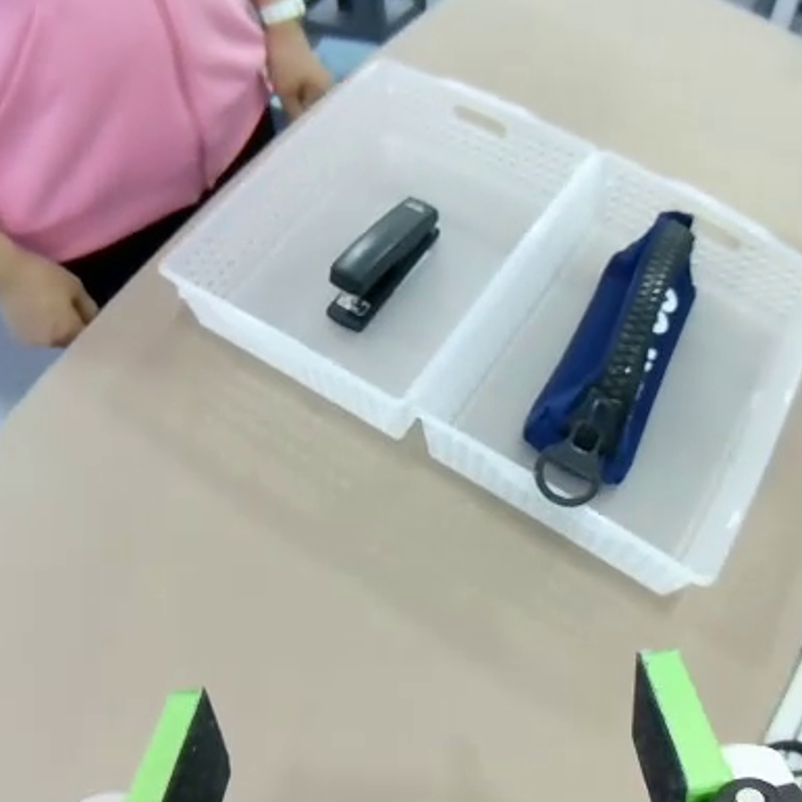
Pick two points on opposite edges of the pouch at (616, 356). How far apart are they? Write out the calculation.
Real size ≈ 7.5 cm
Opposite edges: (569, 339), (663, 374)
Apparent size = √((663 − 569)² + (374 − 339)²) = 100 px
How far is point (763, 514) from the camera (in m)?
0.502
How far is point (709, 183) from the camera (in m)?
0.631
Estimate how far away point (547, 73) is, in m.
0.697
